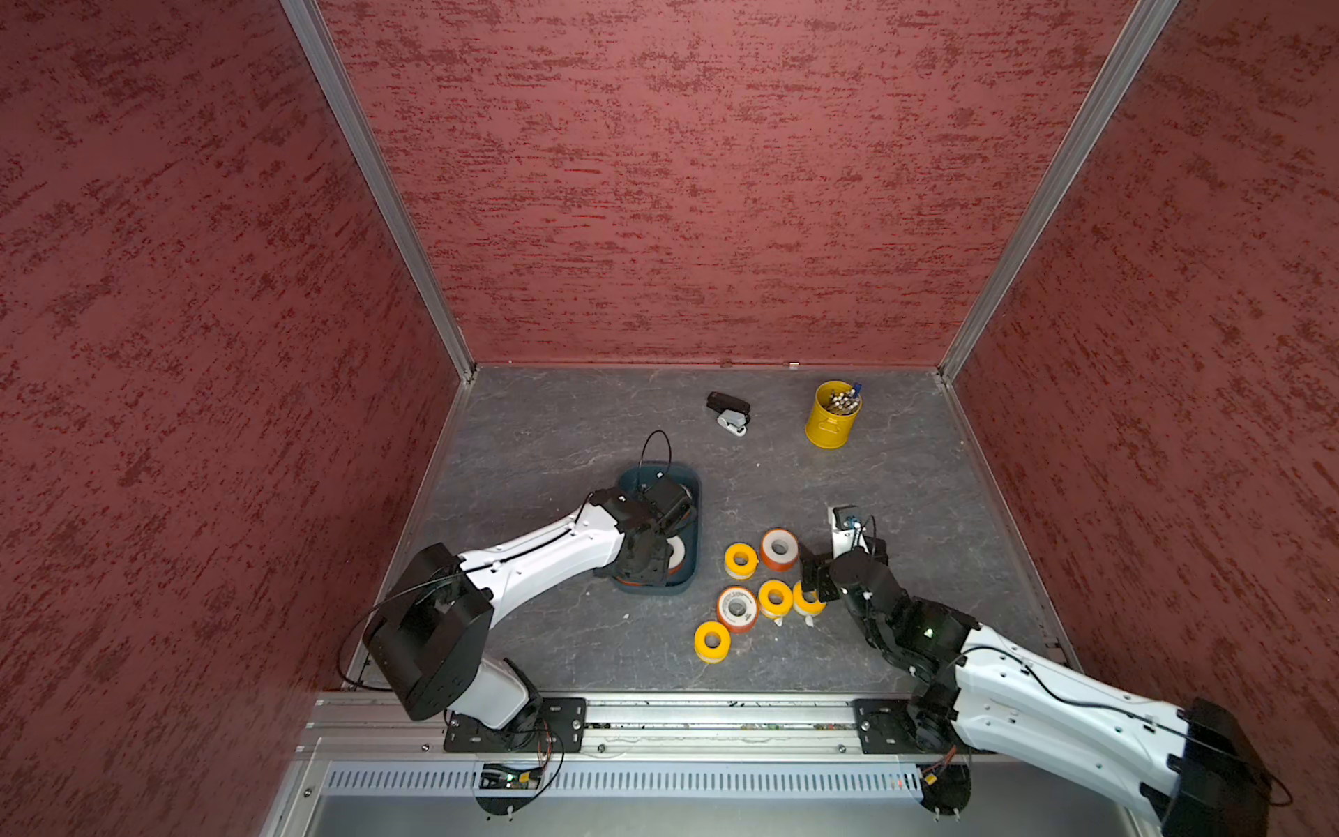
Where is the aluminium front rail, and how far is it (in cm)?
(637, 731), 76.6 cm
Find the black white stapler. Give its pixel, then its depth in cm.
(733, 416), 110.2 cm
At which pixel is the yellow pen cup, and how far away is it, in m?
(837, 404), 0.942 m
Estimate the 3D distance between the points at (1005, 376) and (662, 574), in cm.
83.3
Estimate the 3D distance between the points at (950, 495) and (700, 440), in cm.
52.0
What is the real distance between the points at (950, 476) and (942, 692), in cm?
50.0
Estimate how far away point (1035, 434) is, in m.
0.972
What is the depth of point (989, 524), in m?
0.981
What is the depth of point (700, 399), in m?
1.175
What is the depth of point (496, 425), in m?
1.129
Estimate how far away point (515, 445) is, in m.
1.090
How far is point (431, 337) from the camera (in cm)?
111.4
